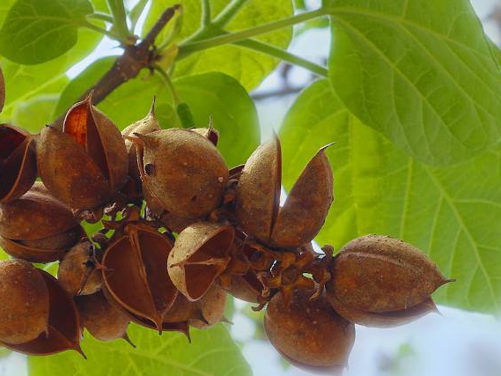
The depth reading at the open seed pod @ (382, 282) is 42 centimeters.
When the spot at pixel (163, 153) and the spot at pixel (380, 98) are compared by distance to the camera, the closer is the spot at pixel (163, 153).
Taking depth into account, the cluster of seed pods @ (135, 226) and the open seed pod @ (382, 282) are 7 centimeters apart.
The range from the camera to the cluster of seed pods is 43 centimeters.
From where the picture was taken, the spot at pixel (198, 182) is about 42 centimeters away.
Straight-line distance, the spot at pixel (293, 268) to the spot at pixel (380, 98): 14 centimeters.
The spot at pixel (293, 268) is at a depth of 42 centimeters.
